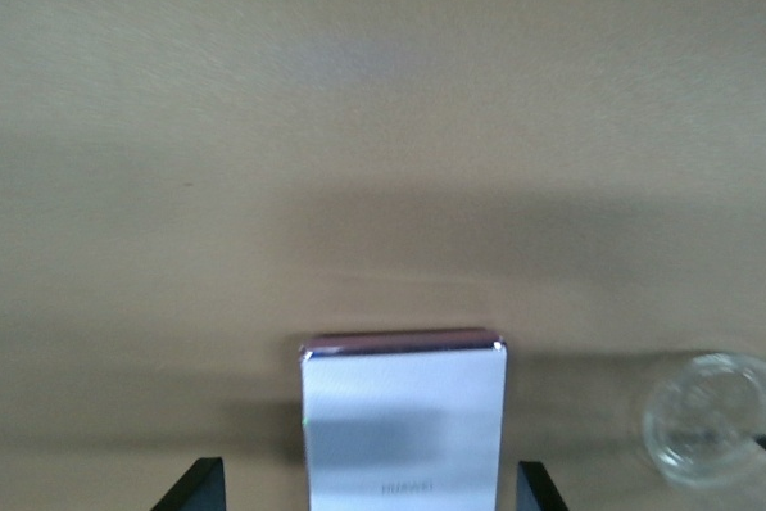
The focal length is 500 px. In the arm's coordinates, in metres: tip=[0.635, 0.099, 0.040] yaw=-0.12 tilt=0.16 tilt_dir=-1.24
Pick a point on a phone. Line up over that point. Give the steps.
Phone: at (404, 438)
Going straight down, the gripper lands at: (374, 430)
Offset right in the picture ≈ 0.012 m
Offset up in the picture ≈ -0.005 m
Picture right, in the arm's axes = (cos(yaw), sin(yaw)) = (cos(-0.12), sin(-0.12)) = (0.993, -0.120)
Picture up, in the arm's axes = (-sin(yaw), cos(yaw)) = (0.120, 0.993)
Move = offset right × picture right + offset up × picture up = 0.012 × (0.993, -0.120) + (-0.005) × (0.120, 0.993) = (0.011, -0.006) m
New position = tip + move = (0.635, 0.099) + (0.011, -0.006) = (0.646, 0.093) m
Distance to move = √(0.011² + (-0.006)²) = 0.013 m
Lined up to begin with (within 0.02 m)? 0.013 < 0.02, so yes
